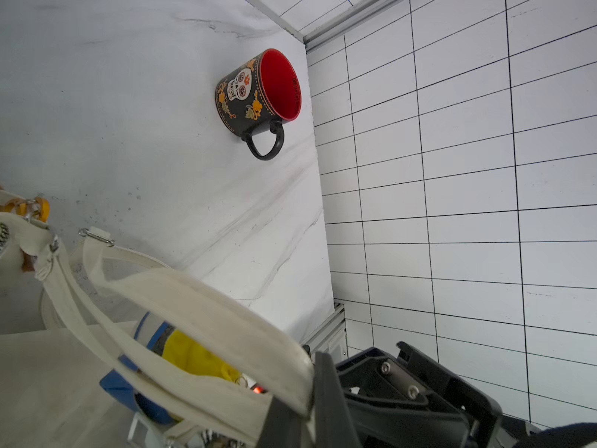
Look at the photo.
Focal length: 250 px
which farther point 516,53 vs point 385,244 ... point 385,244
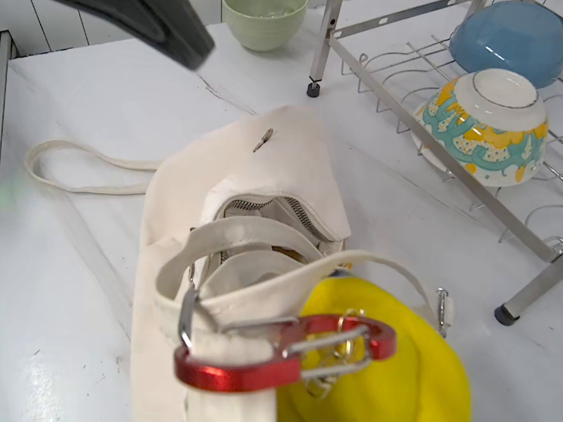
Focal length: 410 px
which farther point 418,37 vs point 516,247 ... point 418,37
